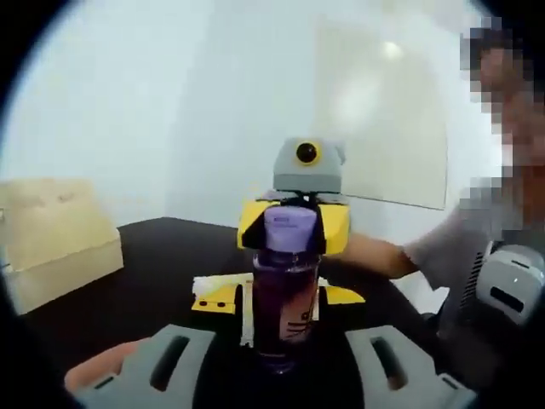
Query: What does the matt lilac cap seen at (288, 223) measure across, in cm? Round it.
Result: 2 cm
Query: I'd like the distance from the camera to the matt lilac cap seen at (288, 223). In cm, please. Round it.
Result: 8 cm
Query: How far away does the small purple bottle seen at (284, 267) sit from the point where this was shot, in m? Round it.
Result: 0.08 m
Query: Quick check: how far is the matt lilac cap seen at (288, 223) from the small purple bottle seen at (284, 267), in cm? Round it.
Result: 2 cm
